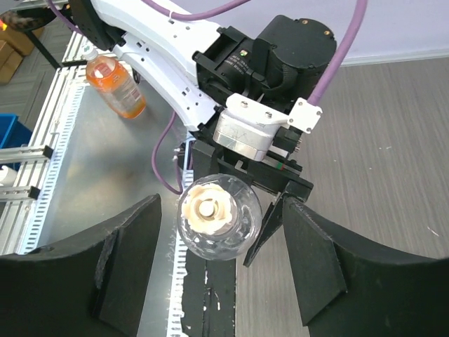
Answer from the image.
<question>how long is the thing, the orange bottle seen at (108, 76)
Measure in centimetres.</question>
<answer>It comes to about 19.9 centimeters.</answer>
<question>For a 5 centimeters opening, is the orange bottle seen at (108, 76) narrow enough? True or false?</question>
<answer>False.</answer>
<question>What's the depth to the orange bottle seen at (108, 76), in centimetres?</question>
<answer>The orange bottle seen at (108, 76) sits about 61.5 centimeters away.</answer>
